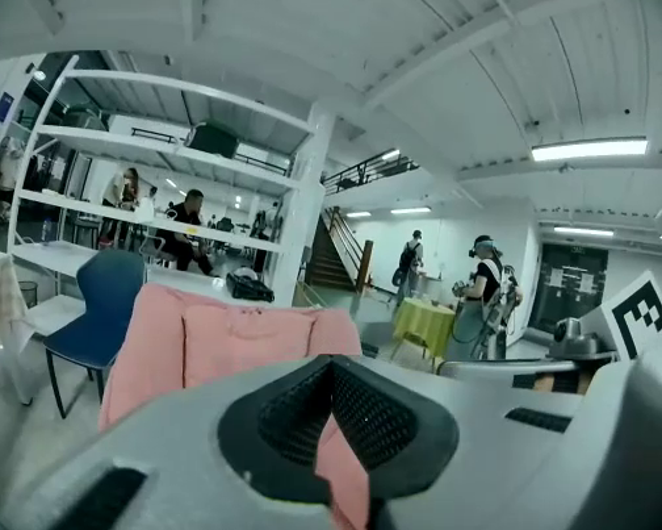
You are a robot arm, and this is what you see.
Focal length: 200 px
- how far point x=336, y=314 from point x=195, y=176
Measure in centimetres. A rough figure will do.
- 161 cm.
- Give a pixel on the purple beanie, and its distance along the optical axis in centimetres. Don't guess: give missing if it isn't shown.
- missing
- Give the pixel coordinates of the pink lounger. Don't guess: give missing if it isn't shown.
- x=230, y=332
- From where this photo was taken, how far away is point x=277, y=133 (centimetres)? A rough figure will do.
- 126 cm.
